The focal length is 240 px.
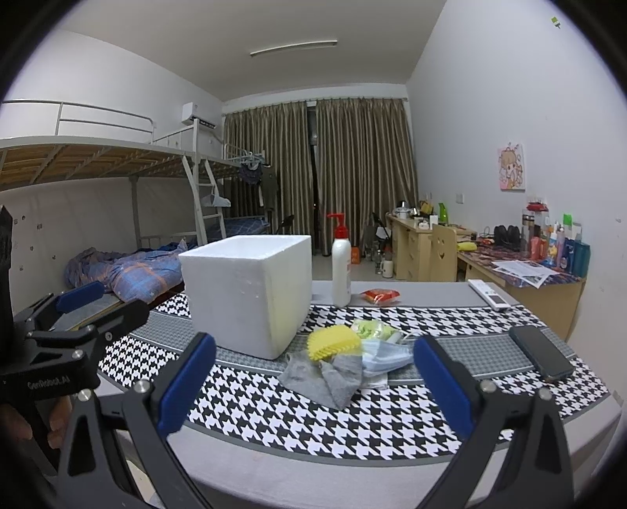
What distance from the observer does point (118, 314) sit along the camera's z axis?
10.9cm

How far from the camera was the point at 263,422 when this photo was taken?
0.23m

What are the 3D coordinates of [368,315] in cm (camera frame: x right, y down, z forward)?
(11.2, 10.0, 47.4)

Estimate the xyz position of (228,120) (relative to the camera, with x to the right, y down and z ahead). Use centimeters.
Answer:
(-161.1, -275.0, 371.9)

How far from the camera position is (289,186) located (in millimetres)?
3906

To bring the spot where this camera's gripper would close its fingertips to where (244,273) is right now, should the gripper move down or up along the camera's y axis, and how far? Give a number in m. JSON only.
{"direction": "up", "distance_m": 0.027}

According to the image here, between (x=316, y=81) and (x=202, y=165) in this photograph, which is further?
(x=316, y=81)

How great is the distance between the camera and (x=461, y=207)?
199.4cm

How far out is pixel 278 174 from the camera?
12.685 feet

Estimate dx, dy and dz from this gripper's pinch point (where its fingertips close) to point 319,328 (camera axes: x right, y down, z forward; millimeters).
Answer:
(10, 79, 309)

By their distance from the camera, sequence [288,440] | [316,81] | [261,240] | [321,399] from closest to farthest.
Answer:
[288,440] → [321,399] → [261,240] → [316,81]

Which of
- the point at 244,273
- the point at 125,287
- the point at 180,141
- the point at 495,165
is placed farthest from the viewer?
the point at 180,141

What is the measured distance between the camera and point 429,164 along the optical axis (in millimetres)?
2813

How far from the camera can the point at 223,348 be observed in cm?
37.0

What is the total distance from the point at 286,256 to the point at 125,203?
106.61 inches

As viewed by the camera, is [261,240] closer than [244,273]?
No

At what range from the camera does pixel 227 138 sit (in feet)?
12.53

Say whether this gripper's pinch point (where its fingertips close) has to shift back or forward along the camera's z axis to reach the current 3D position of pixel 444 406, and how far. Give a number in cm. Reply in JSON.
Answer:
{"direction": "back", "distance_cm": 5.8}

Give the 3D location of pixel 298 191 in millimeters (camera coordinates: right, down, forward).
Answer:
(-264, -1262, 3914)

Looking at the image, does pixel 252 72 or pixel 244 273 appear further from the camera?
pixel 252 72

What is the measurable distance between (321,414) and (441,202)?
2935 millimetres

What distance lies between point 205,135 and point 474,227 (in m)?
4.08

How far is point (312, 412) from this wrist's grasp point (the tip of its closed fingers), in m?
0.18

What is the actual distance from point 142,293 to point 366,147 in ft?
12.11

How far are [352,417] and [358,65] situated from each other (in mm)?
4132

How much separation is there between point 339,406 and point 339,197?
383.3 centimetres

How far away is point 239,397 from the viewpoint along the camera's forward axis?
0.27m
